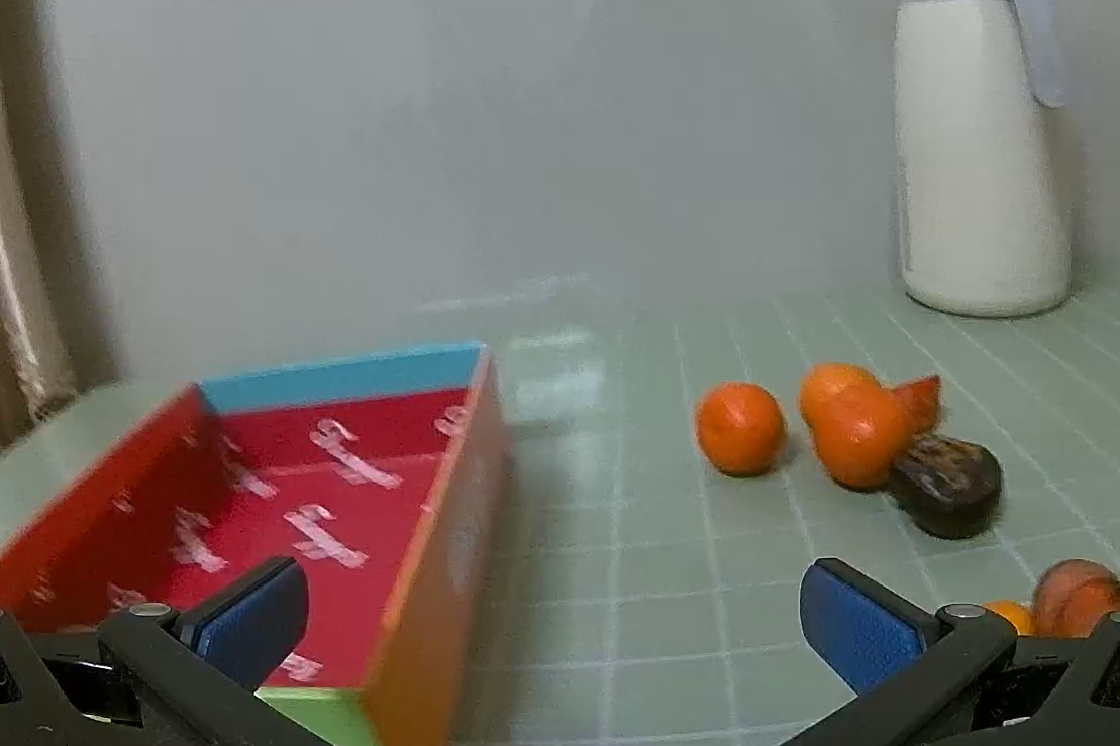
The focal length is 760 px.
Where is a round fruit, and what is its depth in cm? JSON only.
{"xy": [739, 425], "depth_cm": 30.8}
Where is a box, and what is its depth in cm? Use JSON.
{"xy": [369, 466], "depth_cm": 37.7}
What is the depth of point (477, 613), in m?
0.262
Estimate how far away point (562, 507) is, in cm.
32.3
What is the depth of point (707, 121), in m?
0.545
